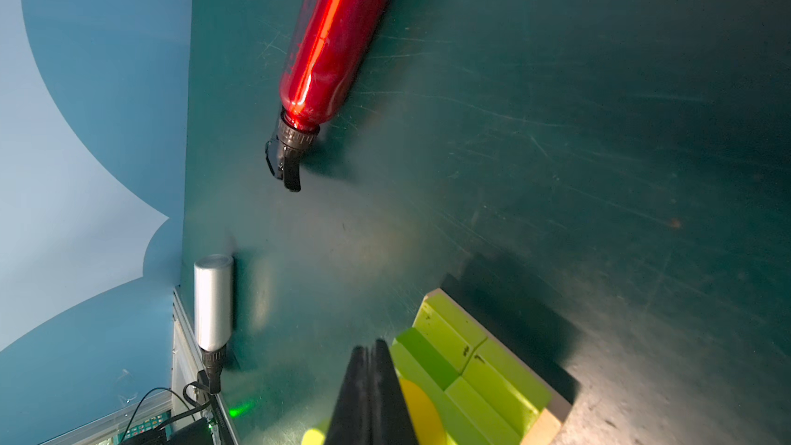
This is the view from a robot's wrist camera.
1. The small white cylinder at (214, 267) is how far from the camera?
0.396 metres
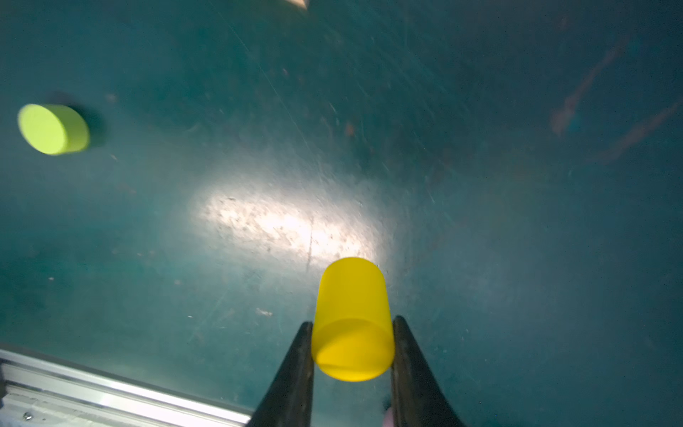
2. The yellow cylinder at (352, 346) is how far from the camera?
0.079 metres
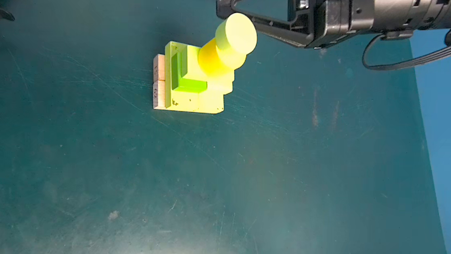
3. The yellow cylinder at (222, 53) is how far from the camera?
0.217 metres
